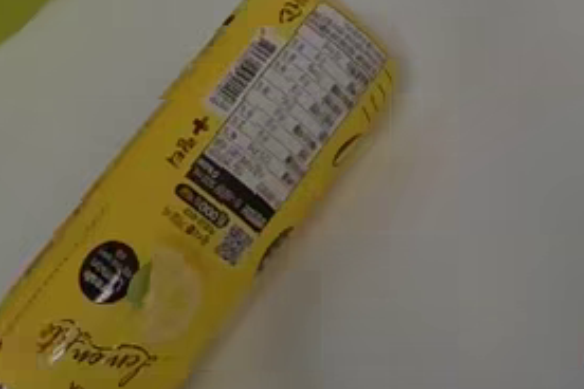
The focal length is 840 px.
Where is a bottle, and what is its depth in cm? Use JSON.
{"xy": [151, 265], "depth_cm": 25.5}
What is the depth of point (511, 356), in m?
0.25
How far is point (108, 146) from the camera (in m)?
0.36
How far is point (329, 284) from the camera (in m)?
0.29
